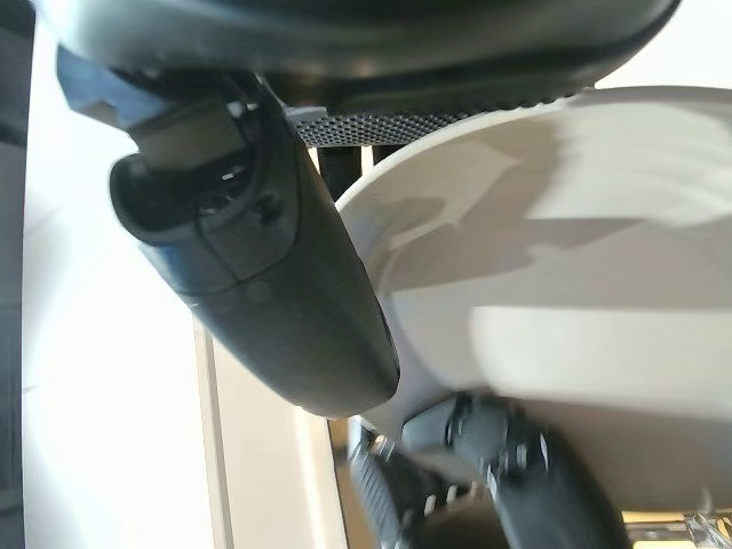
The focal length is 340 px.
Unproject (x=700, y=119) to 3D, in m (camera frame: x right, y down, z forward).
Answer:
(0.078, -0.039, 0.079)

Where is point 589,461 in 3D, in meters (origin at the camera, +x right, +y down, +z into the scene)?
(0.118, 0.092, 0.182)

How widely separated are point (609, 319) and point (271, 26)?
161 mm

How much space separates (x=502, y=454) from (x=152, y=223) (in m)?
0.171

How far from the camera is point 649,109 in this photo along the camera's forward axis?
0.079m

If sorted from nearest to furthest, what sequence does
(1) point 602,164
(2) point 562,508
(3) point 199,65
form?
(3) point 199,65, (1) point 602,164, (2) point 562,508

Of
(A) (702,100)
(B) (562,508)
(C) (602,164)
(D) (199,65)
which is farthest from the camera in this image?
(B) (562,508)

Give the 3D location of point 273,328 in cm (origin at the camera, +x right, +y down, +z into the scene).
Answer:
(-1.8, 0.8, 6.8)

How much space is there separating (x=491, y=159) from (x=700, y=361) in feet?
0.429

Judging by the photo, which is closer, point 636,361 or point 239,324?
point 239,324

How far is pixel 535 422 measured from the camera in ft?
0.591

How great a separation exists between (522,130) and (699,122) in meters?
0.039

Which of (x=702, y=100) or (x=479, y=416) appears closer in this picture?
(x=702, y=100)

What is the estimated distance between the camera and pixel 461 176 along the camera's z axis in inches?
4.27

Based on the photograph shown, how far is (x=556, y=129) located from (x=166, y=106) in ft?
0.302

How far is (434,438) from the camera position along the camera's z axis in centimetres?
17.8

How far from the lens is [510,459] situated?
160mm

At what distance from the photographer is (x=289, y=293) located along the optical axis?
0.206 ft

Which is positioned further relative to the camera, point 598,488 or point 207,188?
point 598,488

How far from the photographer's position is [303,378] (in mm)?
84

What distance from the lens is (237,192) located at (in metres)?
0.049

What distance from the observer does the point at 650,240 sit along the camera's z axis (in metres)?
0.122

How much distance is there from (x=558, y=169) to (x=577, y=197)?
15 mm
